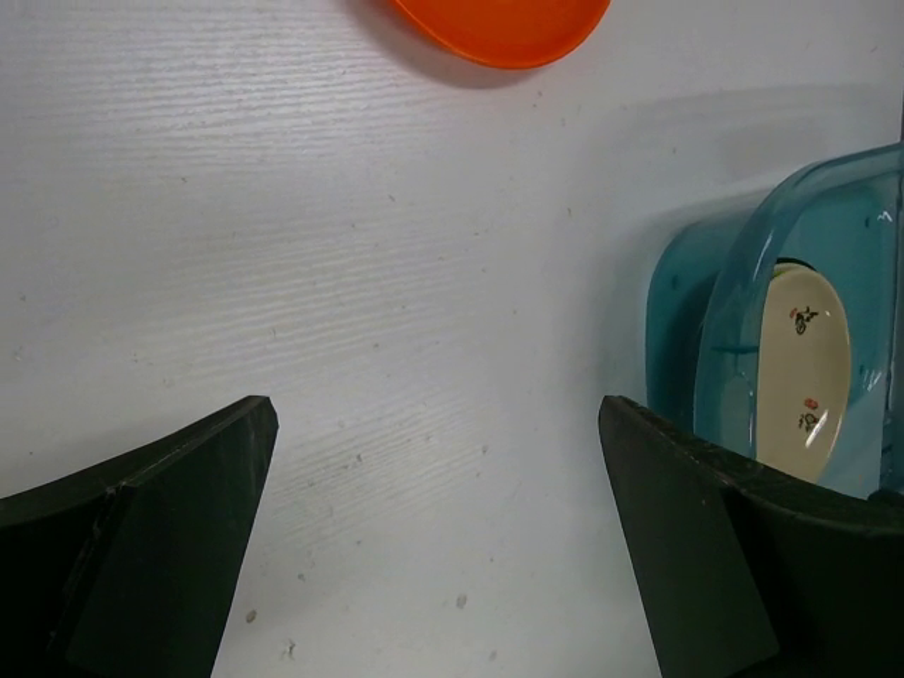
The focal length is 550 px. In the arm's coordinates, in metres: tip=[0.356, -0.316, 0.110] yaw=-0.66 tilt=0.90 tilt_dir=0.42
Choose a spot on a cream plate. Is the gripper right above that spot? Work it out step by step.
Cream plate: pixel (805, 339)
Where the gripper would land: (325, 360)
Error right in the image ≈ 0.315 m
Error up in the image ≈ -0.009 m (measured parallel to the ground, though from here the point appears above the landing spot)
Image right, in the arm's axes = (cos(yaw), sin(yaw)) = (cos(-0.66), sin(-0.66)) = (0.790, -0.613)
Image up, in the arm's axes = (-sin(yaw), cos(yaw)) = (0.613, 0.790)
Move = error right × image right + error up × image up = 0.315 × (0.790, -0.613) + (-0.009) × (0.613, 0.790) = (0.243, -0.200) m
New position = tip + move = (0.356, -0.316) + (0.243, -0.200) = (0.599, -0.516) m
Length of the move = √(0.243² + (-0.200)²) = 0.315 m
Lined up (within 0.02 m)? 0.315 ≥ 0.02, so no
